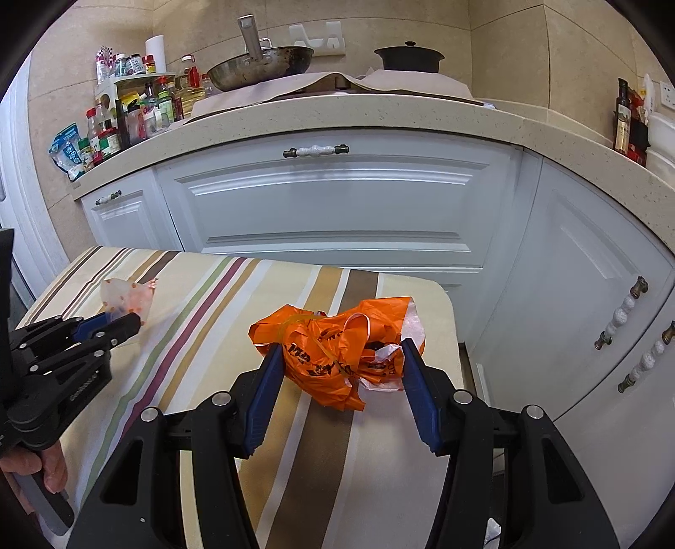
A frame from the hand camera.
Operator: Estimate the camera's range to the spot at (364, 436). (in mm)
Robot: Around 140 mm.
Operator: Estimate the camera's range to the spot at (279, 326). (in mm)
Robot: Around 114 mm.
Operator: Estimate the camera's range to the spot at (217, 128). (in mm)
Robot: Around 380 mm.
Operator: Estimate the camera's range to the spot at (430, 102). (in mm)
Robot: Around 337 mm.
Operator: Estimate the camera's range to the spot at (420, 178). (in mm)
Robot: Around 452 mm.
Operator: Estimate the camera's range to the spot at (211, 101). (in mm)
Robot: Around 488 mm.
